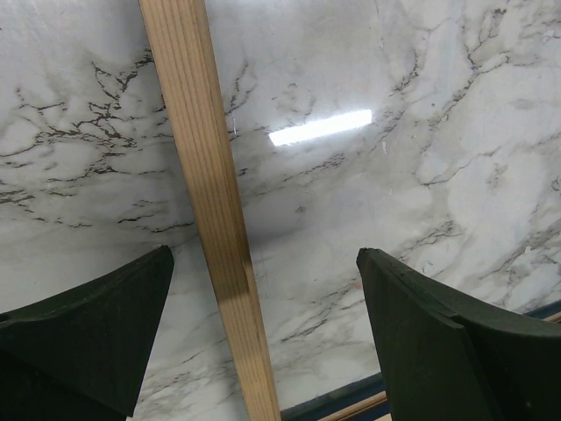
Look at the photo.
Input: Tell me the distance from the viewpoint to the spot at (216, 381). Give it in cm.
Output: about 20 cm
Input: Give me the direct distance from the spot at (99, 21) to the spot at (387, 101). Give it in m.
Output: about 0.12 m
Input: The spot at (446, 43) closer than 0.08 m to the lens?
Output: nope
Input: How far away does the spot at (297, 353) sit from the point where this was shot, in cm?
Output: about 21 cm
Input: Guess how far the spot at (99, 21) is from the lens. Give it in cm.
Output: about 11 cm
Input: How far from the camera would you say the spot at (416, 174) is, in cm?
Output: about 18 cm
